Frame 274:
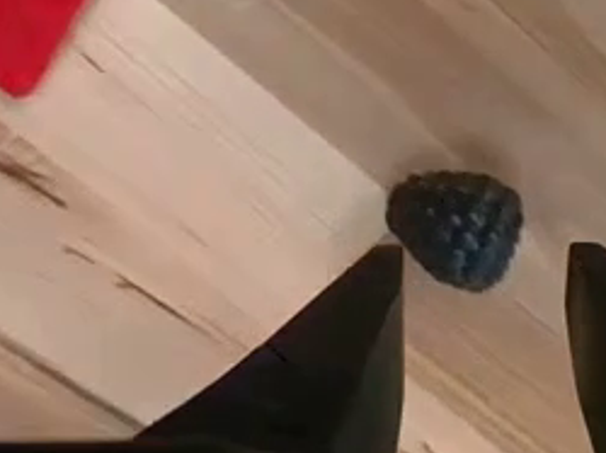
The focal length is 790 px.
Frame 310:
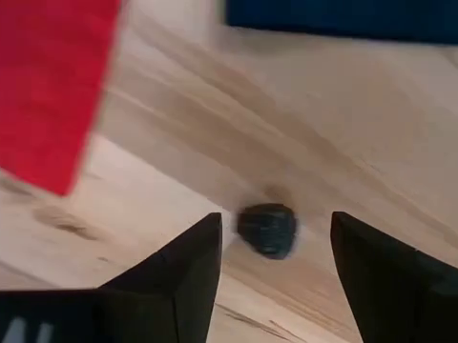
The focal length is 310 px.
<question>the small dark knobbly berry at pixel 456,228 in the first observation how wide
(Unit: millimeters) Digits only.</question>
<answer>26</answer>
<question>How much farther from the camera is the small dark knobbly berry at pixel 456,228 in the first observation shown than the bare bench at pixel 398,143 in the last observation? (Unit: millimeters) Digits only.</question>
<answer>25</answer>
